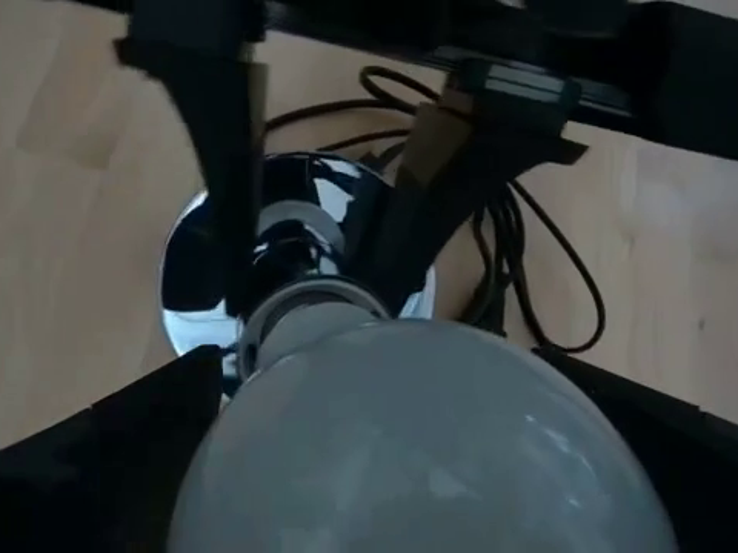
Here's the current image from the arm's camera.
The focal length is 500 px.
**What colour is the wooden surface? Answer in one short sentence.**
The wooden surface is light brown.

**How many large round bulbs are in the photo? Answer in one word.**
One

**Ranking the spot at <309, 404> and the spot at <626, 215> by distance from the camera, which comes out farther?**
the spot at <626, 215>

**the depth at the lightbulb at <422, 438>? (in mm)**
59 mm

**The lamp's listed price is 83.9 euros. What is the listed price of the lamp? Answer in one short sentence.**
The listed price of the lamp is 83.9 euros.

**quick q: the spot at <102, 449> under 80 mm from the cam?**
yes

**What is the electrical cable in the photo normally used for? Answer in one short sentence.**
It is normally used to carry electricity to a device.

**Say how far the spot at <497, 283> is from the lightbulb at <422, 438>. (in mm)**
232 mm

